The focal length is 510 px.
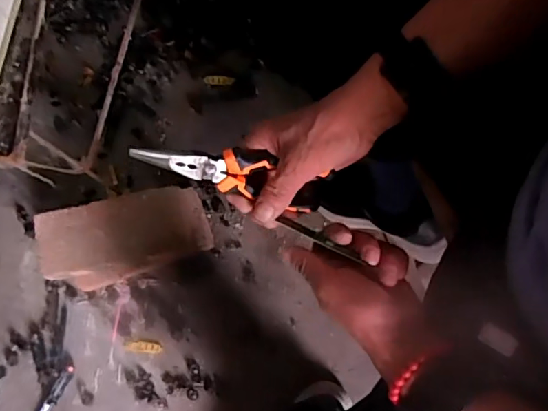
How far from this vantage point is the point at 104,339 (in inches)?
31.52

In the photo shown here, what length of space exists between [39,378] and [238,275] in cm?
34.2

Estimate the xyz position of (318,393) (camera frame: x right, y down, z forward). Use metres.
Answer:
(0.065, 0.272, 0.714)

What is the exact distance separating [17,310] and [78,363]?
5.19 inches

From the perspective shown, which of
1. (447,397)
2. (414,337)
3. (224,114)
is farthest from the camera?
(224,114)

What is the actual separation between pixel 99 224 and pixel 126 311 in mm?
151

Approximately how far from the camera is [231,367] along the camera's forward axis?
77.0cm

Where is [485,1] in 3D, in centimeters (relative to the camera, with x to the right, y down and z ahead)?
(14.6, -14.0, 35.0)

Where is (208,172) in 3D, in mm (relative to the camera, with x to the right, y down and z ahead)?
(-50, -25, 397)

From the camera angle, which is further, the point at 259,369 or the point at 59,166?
the point at 259,369

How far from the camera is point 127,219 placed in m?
0.762

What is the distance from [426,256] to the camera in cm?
69.3

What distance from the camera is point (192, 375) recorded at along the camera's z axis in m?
0.769

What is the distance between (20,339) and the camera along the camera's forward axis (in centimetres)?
79.7

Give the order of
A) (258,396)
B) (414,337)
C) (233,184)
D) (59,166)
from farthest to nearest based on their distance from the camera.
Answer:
(258,396) > (59,166) > (233,184) > (414,337)

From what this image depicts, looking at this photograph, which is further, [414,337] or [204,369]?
[204,369]

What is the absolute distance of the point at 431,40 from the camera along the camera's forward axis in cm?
36.4

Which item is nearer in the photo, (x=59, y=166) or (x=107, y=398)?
(x=59, y=166)

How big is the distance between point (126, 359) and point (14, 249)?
0.850 feet

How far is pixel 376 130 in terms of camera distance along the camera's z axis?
400 millimetres

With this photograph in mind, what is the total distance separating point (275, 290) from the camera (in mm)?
796

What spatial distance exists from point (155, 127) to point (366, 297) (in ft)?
1.961

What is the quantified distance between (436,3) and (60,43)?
0.727m
